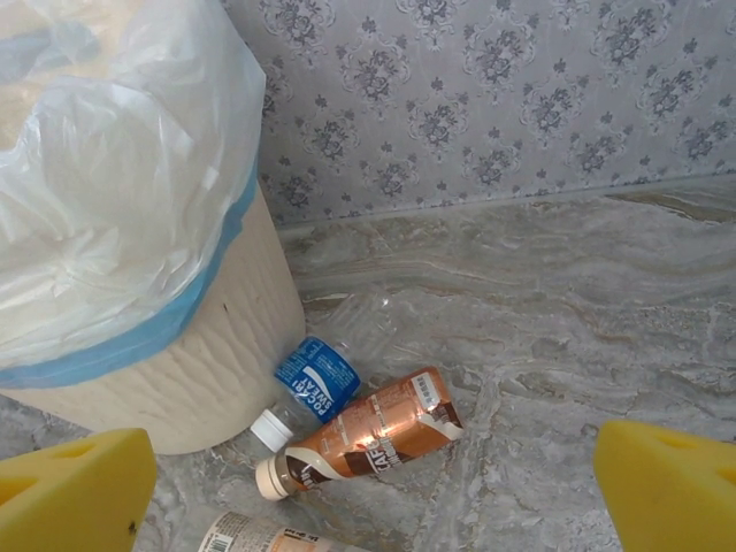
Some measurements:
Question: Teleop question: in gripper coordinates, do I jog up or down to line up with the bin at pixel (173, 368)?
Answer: down

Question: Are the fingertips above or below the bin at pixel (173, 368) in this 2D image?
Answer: below

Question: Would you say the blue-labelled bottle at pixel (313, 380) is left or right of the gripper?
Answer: left

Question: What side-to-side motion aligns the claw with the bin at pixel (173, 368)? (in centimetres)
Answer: left by 12.3 centimetres

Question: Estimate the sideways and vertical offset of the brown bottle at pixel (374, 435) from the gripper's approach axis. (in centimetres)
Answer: right by 0.3 centimetres, down by 17.5 centimetres

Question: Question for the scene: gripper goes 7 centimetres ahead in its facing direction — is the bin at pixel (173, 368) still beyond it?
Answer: yes

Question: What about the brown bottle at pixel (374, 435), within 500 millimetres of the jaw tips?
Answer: yes

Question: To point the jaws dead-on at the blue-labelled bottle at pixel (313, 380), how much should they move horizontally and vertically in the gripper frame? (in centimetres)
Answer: left by 4.5 centimetres, down by 15.5 centimetres

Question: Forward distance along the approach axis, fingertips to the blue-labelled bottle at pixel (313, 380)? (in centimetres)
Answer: 21.9 centimetres

